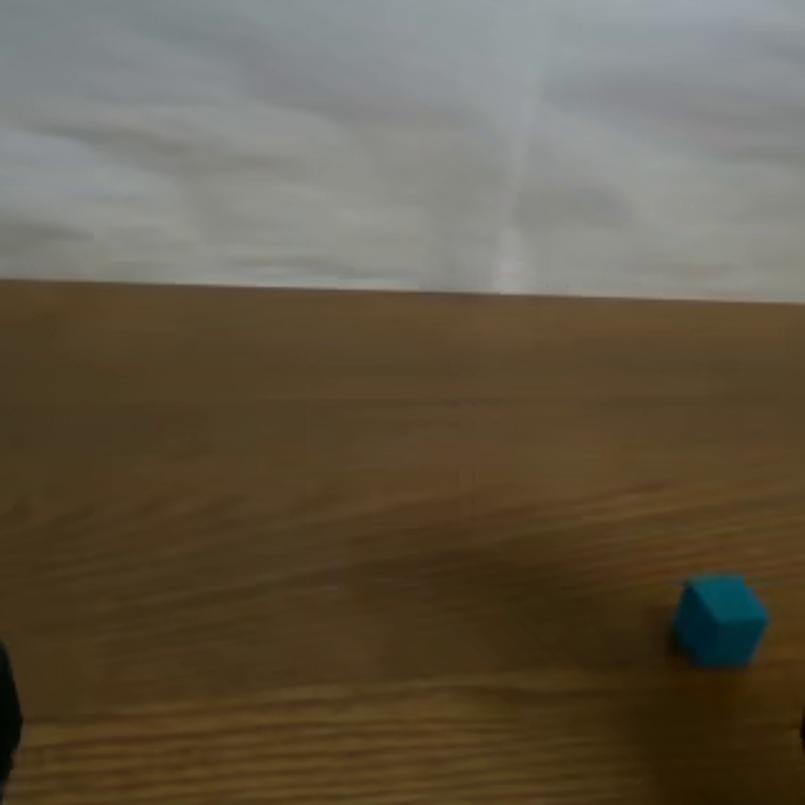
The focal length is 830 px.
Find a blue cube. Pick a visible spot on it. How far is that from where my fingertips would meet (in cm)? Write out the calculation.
Where the fingertips would meet: at (404, 699), depth ≈ 9.7 cm
Blue cube: at (719, 620), depth ≈ 34.2 cm
Forward = object depth - fingertip depth = 34.2 - 9.7 = 24.5 cm
Right of the fingertips ≈ 13.2 cm
Down from the fingertips ≈ 5.8 cm
Distance = sqrt(forward^2 + right^2 + down^2) = sqrt(24.5^2 + 13.2^2 + 5.8^2) = 28.4 cm
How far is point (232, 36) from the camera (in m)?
0.55
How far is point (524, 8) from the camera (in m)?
0.57
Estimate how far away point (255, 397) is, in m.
0.49
